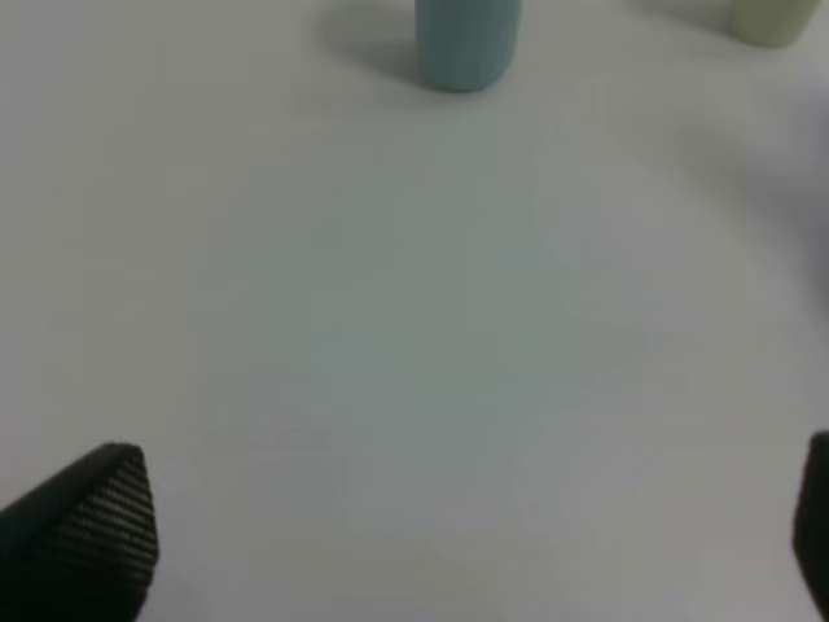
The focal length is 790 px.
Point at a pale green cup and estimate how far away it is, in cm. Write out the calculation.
Pixel: (777, 20)
Endpoints: (724, 24), (807, 24)
Apparent span = 807 - 724 = 83 px
Physical span: about 5.0 cm
Depth = focal length * physical span / apparent span = 790 * 5.0 / 83 = 47.6 cm
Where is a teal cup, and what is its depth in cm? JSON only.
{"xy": [466, 39], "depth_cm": 44.2}
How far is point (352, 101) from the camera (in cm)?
47.9
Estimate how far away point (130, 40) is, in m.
0.521
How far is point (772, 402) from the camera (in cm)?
34.7
